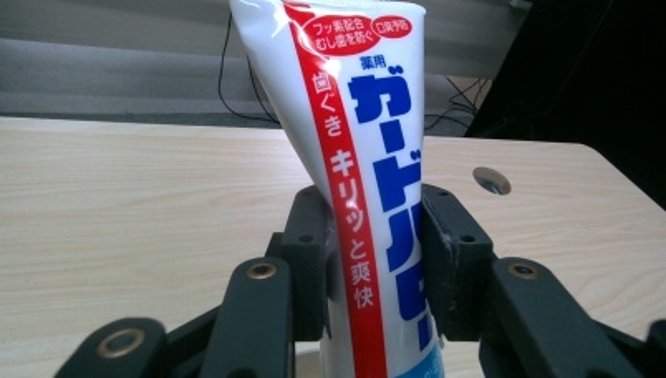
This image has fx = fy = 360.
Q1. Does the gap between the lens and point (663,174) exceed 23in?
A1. Yes

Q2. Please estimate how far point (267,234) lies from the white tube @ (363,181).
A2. 23.3cm

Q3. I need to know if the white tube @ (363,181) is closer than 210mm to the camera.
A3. Yes

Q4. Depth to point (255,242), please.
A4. It's about 29.7cm away.

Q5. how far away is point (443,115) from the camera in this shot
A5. Point (443,115) sits about 208.6cm away.

